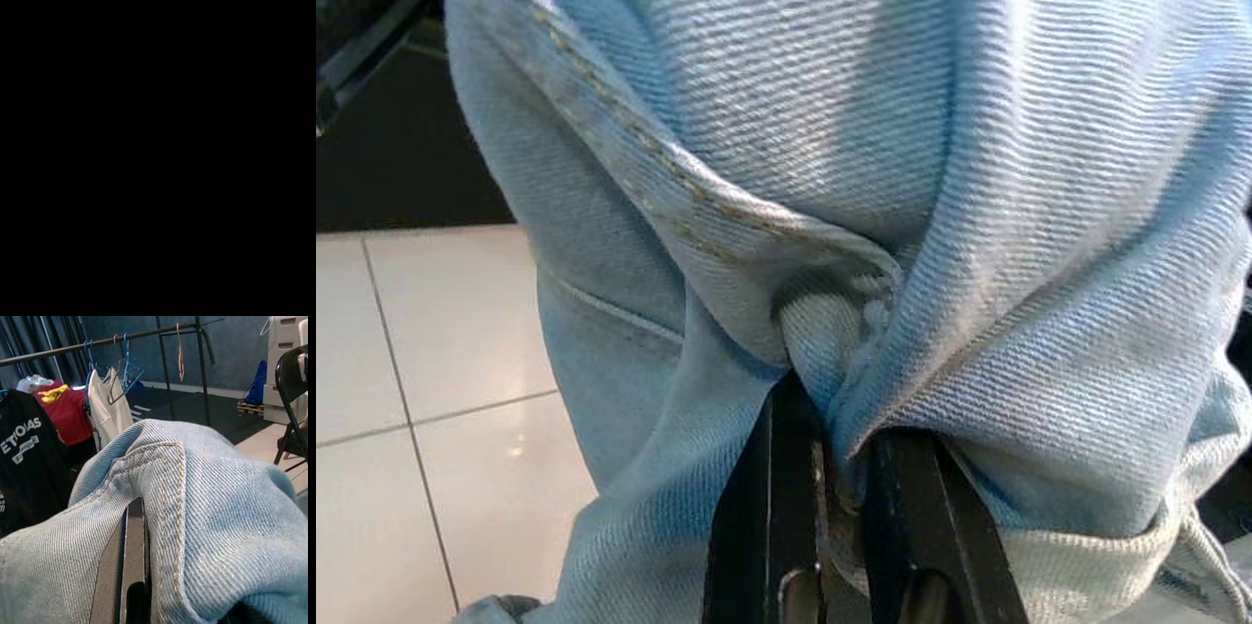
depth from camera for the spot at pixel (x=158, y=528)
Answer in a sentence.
I'd estimate 8 cm.

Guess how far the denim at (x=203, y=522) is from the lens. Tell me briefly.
7 cm, roughly.

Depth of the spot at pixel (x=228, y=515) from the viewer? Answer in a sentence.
I'd estimate 8 cm.

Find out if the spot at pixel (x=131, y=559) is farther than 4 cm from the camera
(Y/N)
Y

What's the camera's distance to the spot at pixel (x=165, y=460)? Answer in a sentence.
I'd say 9 cm.

